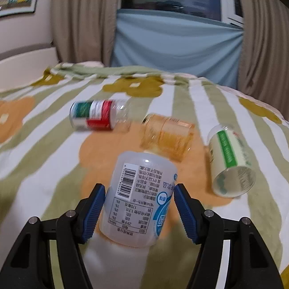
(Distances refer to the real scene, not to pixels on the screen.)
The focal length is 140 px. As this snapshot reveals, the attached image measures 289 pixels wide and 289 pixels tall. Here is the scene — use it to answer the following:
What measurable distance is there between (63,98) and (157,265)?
52.9 cm

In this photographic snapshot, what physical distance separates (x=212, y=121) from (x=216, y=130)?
15.7 cm

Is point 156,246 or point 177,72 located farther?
point 177,72

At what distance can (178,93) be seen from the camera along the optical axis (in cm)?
47.9

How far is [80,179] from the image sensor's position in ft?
0.568

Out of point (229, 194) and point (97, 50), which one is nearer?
point (229, 194)

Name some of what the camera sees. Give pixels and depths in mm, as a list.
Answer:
- flowered blanket (34, 159): 194 mm
- white cup (138, 199): 91 mm
- red-and-green cup (98, 114): 249 mm
- green-striped cup (231, 159): 137 mm
- amber cup (167, 135): 202 mm

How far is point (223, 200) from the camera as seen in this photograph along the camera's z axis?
6.09 inches

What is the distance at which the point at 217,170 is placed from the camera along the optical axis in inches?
5.76

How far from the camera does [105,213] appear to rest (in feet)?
0.323

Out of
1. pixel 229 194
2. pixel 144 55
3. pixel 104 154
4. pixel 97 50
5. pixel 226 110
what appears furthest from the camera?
pixel 144 55

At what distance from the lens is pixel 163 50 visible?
0.888 meters

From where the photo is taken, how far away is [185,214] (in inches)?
3.17

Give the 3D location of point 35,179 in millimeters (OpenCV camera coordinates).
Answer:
(-171, 53, 159)

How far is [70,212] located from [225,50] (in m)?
1.261

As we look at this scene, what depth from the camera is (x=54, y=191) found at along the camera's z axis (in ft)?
0.492

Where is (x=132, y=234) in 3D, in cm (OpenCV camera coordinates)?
(-0.8, 6.7, 8.6)

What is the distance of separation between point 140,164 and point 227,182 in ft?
0.400
